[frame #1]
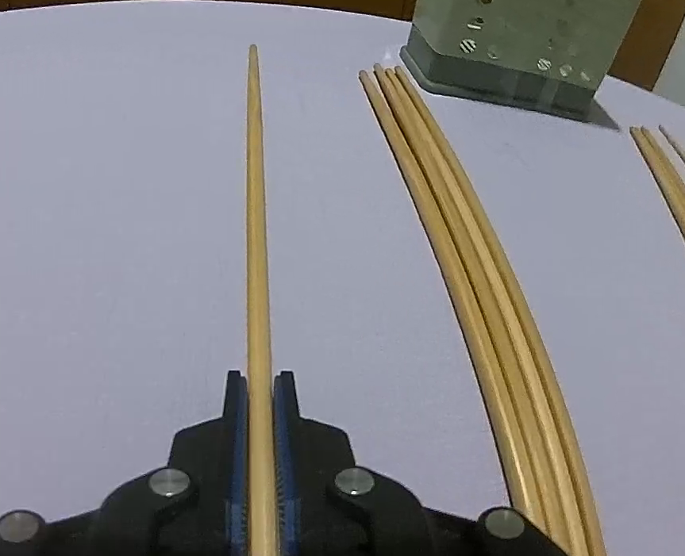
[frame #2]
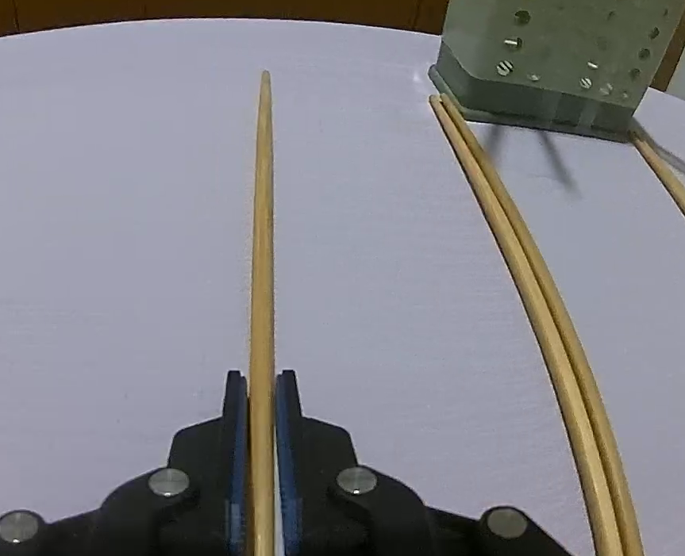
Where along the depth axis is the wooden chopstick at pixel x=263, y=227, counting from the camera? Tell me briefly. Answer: 17.1 centimeters from the camera.
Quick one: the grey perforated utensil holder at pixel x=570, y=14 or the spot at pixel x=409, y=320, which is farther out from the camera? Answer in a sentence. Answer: That would be the grey perforated utensil holder at pixel x=570, y=14.
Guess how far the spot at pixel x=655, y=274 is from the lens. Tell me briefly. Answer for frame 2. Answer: 19.5 centimeters.
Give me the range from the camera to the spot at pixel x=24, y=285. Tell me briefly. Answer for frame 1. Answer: Estimated at 13.5 centimeters.
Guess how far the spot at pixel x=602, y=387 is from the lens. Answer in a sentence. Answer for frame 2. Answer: The spot at pixel x=602, y=387 sits about 15.2 centimeters away.
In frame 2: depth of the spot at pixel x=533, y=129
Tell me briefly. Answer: 25.1 centimeters or so.
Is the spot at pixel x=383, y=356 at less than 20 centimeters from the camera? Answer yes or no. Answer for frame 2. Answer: yes
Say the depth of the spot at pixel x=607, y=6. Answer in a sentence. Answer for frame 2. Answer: The depth is 19.5 centimeters.
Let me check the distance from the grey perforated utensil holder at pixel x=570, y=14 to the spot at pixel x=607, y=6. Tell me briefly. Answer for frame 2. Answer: Just about 2.5 centimeters.
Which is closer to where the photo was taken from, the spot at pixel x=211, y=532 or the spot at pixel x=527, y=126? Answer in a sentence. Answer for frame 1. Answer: It's the spot at pixel x=211, y=532.
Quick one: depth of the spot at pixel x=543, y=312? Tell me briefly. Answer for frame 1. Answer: Close to 17.5 centimeters.
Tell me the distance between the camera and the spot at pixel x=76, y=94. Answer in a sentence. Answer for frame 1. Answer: The spot at pixel x=76, y=94 sits about 20.3 centimeters away.
